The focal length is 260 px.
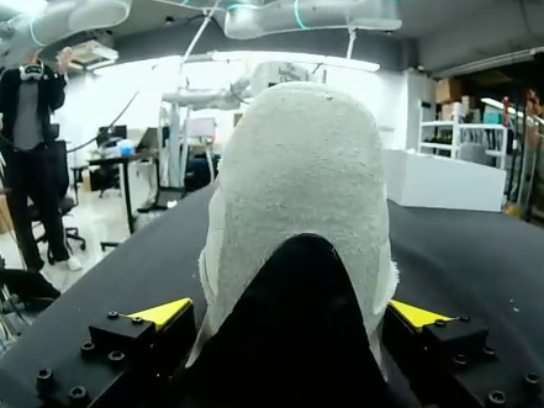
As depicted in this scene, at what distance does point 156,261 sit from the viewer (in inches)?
8.31

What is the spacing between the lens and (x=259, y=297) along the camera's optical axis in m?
0.066

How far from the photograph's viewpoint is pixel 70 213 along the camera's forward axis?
2732 millimetres

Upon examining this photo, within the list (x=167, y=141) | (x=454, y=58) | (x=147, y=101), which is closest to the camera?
(x=167, y=141)

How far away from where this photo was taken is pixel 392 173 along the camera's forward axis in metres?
0.483

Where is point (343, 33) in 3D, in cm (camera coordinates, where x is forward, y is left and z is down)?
(403.0, -127.4, -321.9)

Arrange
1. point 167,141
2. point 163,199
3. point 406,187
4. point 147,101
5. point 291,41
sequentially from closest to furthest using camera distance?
1. point 406,187
2. point 163,199
3. point 167,141
4. point 291,41
5. point 147,101

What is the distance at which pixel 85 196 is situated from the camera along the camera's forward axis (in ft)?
12.112

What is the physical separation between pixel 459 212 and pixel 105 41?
5.822 m

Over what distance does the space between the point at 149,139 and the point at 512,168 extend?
413.8 cm

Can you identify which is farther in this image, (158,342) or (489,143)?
(489,143)

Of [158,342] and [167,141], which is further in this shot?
[167,141]

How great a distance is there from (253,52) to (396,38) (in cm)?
275.4

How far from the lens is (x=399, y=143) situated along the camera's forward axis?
14.837ft

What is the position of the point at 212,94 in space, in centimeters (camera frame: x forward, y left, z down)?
(177.0, 44.2, -80.3)

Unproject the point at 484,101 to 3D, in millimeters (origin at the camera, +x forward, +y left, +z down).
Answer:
(3331, -3816, -1941)

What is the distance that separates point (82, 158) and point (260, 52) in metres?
4.092

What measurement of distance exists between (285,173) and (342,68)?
5.076 meters

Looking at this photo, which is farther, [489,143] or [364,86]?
[364,86]

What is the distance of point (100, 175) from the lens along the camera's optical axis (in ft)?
11.897

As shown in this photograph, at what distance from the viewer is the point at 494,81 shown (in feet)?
10.051

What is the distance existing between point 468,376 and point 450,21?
474.2 centimetres

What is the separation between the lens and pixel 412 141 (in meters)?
4.405
